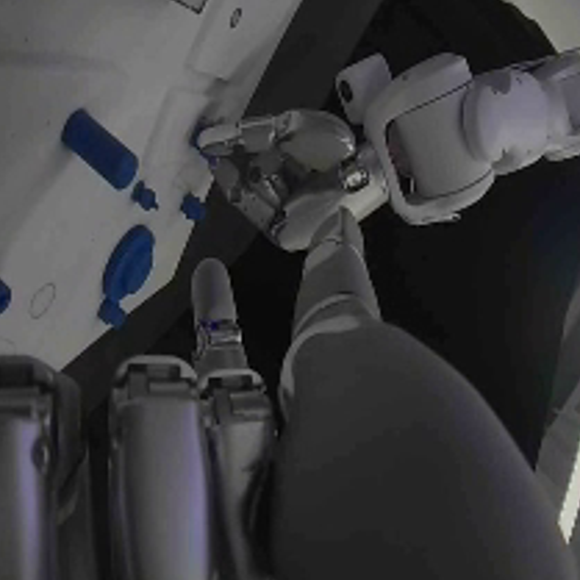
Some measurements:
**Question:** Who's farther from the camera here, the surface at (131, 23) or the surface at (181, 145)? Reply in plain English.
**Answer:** The surface at (181, 145) sits farther back.

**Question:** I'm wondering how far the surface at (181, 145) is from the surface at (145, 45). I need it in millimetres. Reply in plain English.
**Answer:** About 104 millimeters.

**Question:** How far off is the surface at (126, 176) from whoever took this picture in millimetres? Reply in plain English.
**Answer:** Approximately 159 millimeters.

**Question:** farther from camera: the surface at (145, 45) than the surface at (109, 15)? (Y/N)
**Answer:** Y

